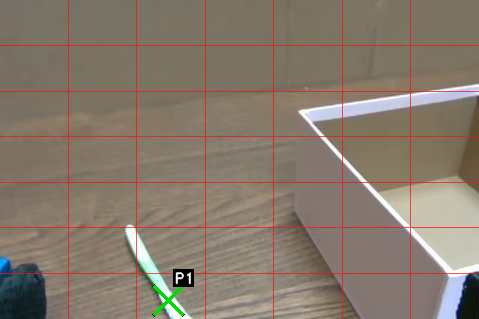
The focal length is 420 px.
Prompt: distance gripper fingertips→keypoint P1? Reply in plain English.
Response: Approximately 22.2 cm.

